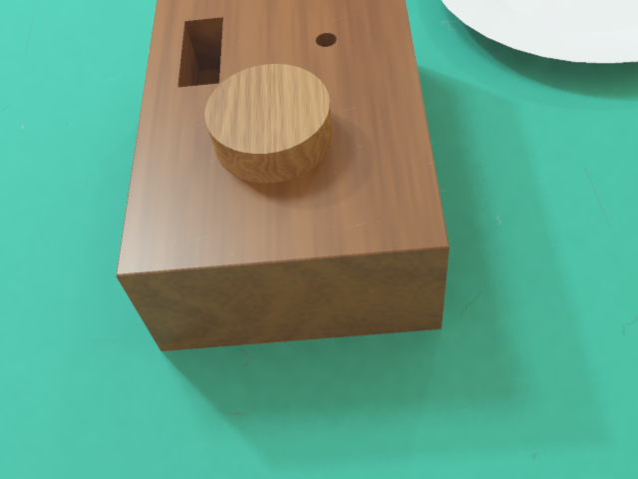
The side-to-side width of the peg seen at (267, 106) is 2 in.
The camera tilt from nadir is 36 degrees.
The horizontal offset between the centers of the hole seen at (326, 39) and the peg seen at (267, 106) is 2 in.
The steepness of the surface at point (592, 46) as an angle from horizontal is 16 degrees.
